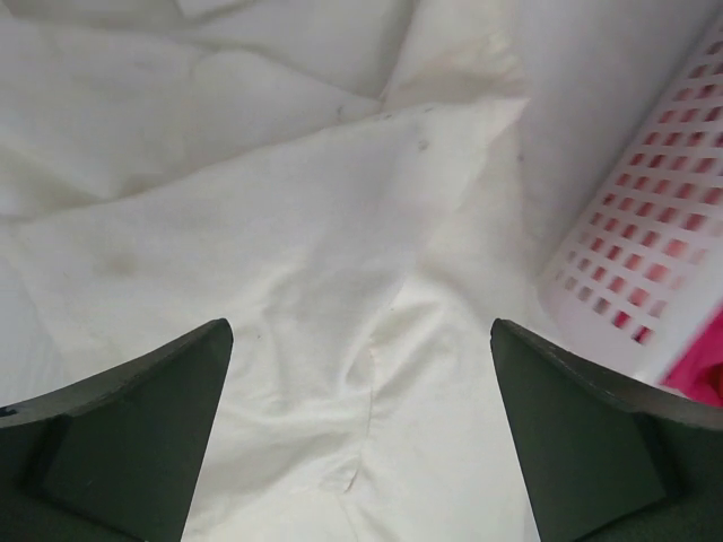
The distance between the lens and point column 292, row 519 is 27.1 cm.
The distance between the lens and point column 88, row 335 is 19.2 cm.
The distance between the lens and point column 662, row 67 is 20.1 cm.
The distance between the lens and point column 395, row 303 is 22.5 cm.
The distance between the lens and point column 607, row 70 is 19.6 cm.
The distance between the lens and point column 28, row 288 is 17.9 cm.
